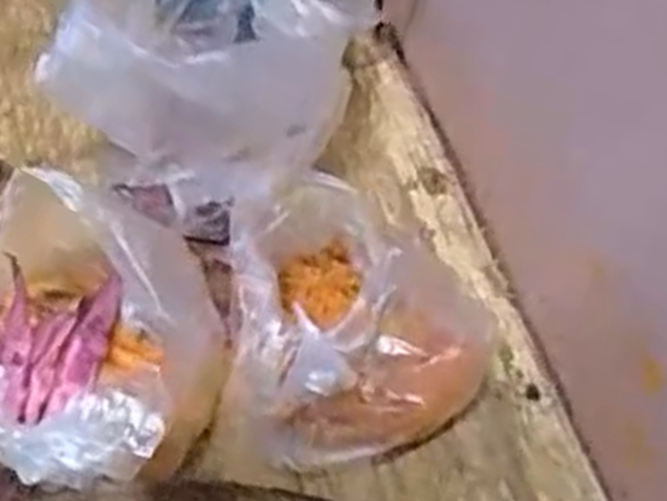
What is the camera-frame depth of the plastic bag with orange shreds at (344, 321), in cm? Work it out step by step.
Opposite edges: (312, 170), (312, 469)
True size across the view ≈ 15.6 cm
Size in the image = 469 − 170 = 299 px
Focal length ≈ 1080 px
Distance = focal length × true size ÷ size in the image = 1080 × 15.6 ÷ 299 = 56.3 cm
